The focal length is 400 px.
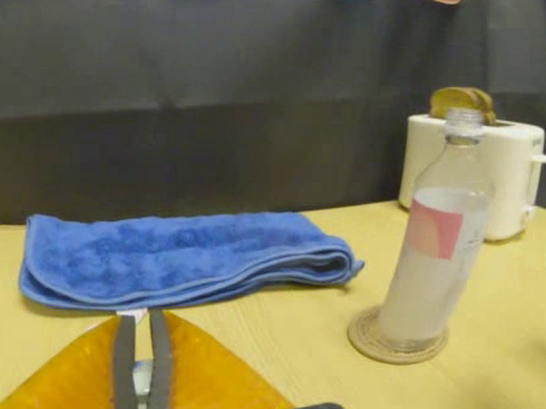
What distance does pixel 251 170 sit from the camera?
0.575 metres

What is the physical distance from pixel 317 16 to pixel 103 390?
586 millimetres

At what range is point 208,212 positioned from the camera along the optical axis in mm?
581

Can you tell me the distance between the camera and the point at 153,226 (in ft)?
1.476

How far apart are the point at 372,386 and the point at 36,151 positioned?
1.632ft

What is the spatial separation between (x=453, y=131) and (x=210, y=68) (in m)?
0.363

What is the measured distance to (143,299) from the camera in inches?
13.69

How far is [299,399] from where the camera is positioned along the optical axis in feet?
0.823

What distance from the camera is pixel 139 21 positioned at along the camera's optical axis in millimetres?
433

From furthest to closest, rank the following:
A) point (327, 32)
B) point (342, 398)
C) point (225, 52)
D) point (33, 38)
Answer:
point (327, 32)
point (225, 52)
point (33, 38)
point (342, 398)

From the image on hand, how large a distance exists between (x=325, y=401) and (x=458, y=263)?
138mm

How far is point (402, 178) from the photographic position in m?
0.639

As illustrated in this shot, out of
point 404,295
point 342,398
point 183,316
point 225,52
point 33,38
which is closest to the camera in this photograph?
point 342,398

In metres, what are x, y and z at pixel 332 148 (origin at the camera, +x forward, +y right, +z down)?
(0.614, 0.097, -0.097)

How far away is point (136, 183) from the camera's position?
0.518m

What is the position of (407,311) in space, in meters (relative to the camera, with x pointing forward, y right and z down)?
(0.282, 0.110, 0.095)

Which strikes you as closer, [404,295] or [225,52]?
[404,295]

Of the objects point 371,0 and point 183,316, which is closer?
point 183,316

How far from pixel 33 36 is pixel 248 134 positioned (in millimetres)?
340

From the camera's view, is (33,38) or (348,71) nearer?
(33,38)

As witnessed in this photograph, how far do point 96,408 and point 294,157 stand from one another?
542 mm

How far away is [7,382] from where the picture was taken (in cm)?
21.2

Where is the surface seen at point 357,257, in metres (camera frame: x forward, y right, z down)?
(0.484, 0.110, 0.076)
